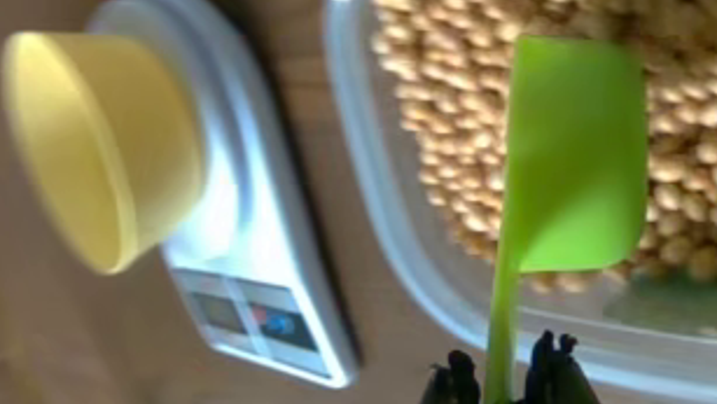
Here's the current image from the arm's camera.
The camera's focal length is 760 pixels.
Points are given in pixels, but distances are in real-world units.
> What's the straight distance from pixel column 613, row 22 over to pixel column 169, row 218?
Pixel column 169, row 218 lies at a distance from pixel column 613, row 22 of about 10.1 inches.
> Which is at a greater distance from the camera, pixel column 216, row 164 or pixel column 659, row 124?
Of pixel column 216, row 164 and pixel column 659, row 124, the one sitting further away is pixel column 216, row 164.
> which is deeper pixel column 157, row 377 or pixel column 169, row 218
Between pixel column 169, row 218 and pixel column 157, row 377, the one that lies farther from the camera is pixel column 157, row 377.
> Answer this for the image: pixel column 89, row 178 closer to the camera than pixel column 159, row 199? Yes or no?
No
